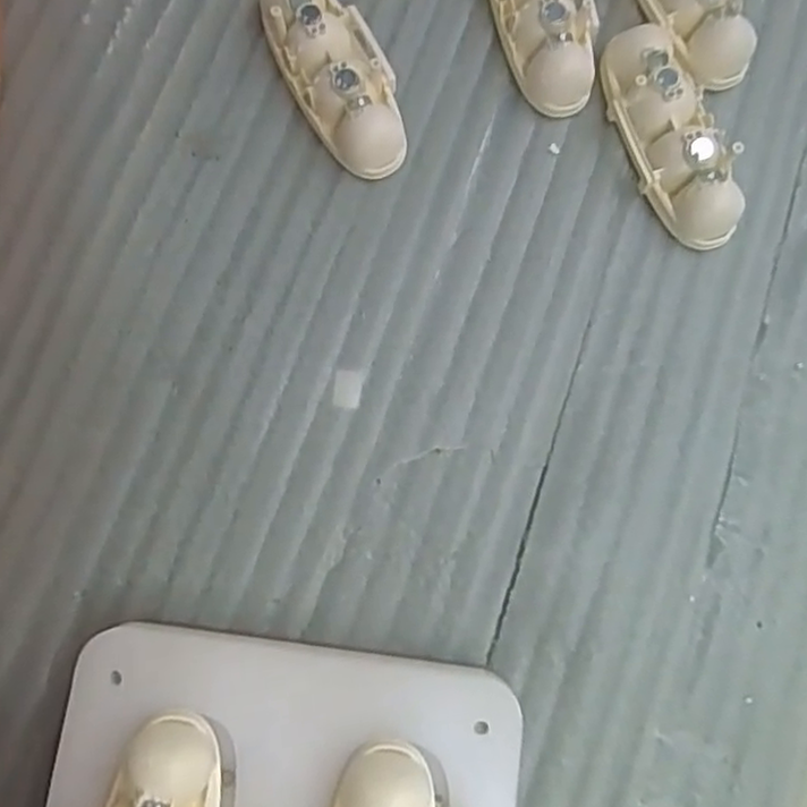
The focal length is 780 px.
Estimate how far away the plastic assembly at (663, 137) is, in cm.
21.1
